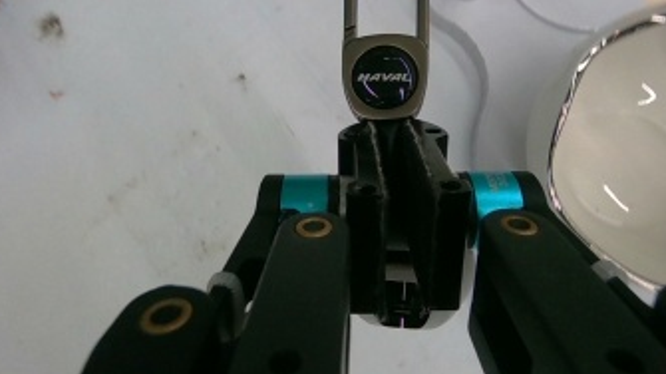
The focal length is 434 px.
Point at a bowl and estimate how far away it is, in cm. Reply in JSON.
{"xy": [665, 142], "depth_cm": 24.3}
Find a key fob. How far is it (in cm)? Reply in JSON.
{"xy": [384, 52], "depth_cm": 10.6}
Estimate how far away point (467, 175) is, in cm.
8.8
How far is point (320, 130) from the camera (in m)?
0.286
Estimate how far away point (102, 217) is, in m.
0.285
